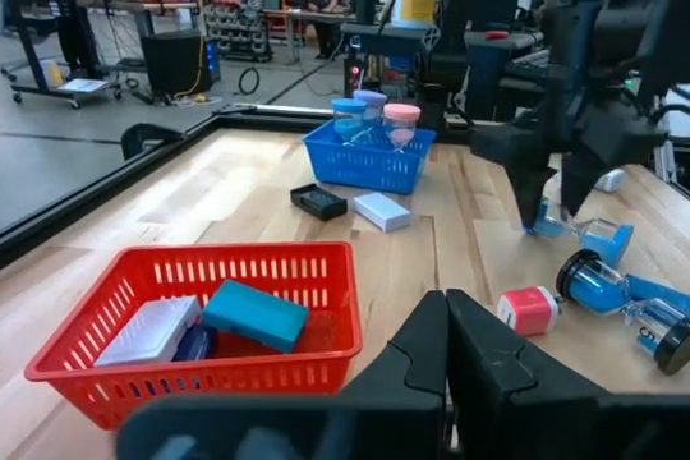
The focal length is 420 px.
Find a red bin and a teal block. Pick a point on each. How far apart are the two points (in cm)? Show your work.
Red bin: pixel (199, 325), depth ≈ 26.5 cm
Teal block: pixel (254, 313), depth ≈ 27.1 cm
Gap in the image plane ≈ 3.4 cm
Depth gap = 27.1 - 26.5 = 0.6 cm
Distance = √(gap in the image plane² + depth gap²) = √(3.4² + 0.6²) = 3.5 cm
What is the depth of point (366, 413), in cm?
3.5
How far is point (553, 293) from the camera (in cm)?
36.0
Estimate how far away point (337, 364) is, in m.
0.21
